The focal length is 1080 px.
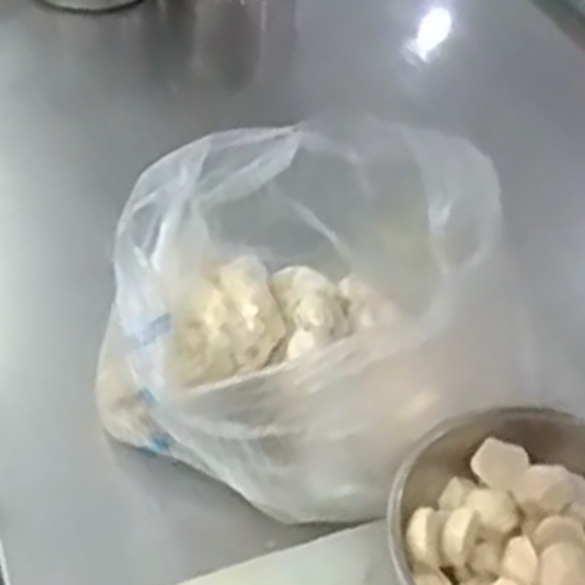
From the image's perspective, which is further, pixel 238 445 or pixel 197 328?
pixel 197 328

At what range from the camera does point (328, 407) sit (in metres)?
0.579

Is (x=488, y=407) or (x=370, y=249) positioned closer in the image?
(x=488, y=407)

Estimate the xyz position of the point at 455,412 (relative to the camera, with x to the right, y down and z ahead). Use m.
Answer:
(0.093, 0.068, 0.626)

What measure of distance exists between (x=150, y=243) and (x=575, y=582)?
311 millimetres

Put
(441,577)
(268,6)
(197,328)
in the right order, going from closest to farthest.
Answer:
(441,577)
(197,328)
(268,6)

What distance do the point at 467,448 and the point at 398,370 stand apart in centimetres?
9.4

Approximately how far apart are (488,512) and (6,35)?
2.589 feet

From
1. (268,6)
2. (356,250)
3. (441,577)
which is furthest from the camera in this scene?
(268,6)

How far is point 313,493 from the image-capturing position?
0.632 metres

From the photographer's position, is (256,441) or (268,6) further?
(268,6)

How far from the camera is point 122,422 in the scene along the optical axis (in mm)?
712

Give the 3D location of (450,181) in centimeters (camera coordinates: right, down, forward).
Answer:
(9.5, -6.7, 64.9)

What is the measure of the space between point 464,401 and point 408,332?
0.084 m

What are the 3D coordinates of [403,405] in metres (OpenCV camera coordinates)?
(0.060, 0.061, 0.595)

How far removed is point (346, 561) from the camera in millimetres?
641

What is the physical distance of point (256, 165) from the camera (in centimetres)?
70.5

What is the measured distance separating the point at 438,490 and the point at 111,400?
0.722 ft

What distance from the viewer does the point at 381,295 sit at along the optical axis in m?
0.726

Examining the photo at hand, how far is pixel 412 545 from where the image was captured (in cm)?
58.4

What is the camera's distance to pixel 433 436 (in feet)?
2.039

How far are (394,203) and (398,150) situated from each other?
3.6 centimetres

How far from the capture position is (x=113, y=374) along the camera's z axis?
2.336 ft
